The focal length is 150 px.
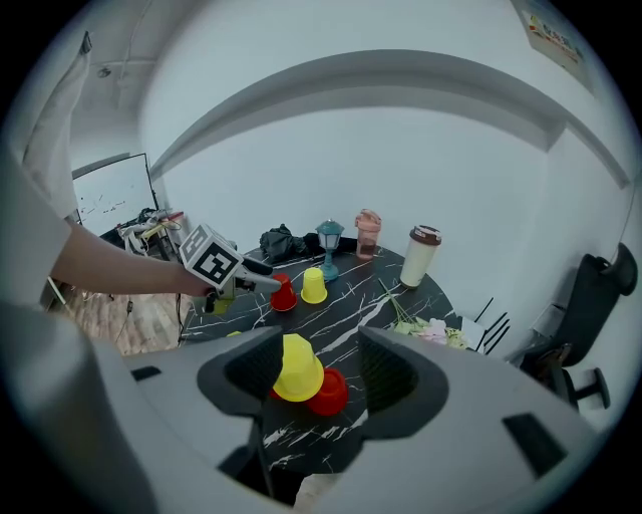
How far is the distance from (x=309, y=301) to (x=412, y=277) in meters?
0.32

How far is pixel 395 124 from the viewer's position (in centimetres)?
44.7

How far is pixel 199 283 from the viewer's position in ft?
0.74

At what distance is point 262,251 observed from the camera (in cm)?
64.0

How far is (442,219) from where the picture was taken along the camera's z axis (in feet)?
1.75

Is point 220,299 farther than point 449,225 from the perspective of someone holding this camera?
No

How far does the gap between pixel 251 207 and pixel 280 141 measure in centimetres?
48.7

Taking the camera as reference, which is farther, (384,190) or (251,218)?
(251,218)

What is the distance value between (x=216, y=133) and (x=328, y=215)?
106.2 cm

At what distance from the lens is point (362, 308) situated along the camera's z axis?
380 millimetres

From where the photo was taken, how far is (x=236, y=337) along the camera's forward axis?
0.08 meters

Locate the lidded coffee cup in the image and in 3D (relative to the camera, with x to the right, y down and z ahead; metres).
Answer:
(419, 257), at (0.278, 0.007, 0.378)

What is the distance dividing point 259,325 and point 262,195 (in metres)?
0.81

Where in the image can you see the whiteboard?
(111, 196)

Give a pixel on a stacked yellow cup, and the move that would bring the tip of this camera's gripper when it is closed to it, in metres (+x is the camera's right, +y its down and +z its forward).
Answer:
[299,367], offset (-0.014, 0.060, 0.023)

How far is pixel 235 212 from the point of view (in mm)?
1076

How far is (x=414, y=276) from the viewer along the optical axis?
16.25 inches

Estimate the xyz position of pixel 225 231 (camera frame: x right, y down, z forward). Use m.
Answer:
(-0.879, -0.220, 1.261)

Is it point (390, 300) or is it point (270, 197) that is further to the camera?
point (270, 197)

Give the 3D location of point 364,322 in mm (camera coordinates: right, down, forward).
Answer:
(108, 164, 341)
